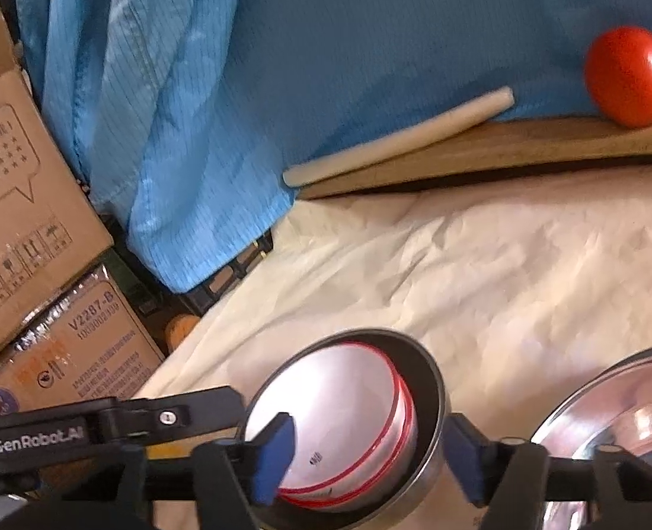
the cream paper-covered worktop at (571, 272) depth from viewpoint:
257mm
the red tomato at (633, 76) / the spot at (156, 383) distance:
439mm
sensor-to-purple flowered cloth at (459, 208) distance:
Purple flowered cloth not visible
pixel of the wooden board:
(542, 148)
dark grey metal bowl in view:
True
